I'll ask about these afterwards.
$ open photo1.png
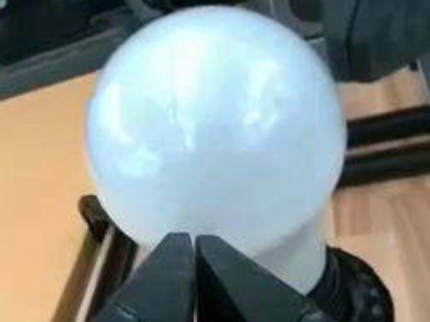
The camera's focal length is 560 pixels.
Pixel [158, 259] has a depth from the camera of 0.091 meters.
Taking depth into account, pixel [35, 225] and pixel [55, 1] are 1.247 meters apart.
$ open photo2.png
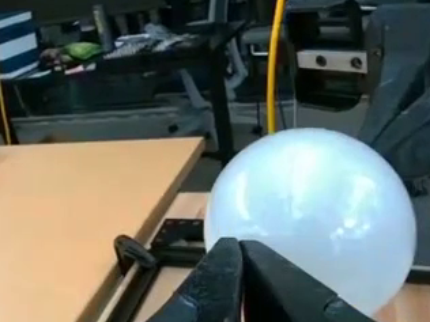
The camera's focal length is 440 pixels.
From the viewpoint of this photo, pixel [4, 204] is 0.778 meters away.
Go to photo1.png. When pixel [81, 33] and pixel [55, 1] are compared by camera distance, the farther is pixel [81, 33].
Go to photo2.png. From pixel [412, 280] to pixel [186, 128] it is 2.400 meters.
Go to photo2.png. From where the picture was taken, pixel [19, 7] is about 3.287 meters away.
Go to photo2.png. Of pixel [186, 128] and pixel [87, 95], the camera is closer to pixel [186, 128].
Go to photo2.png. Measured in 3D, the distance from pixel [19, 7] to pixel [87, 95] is 0.825 meters.
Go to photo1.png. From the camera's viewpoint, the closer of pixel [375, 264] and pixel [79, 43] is pixel [375, 264].
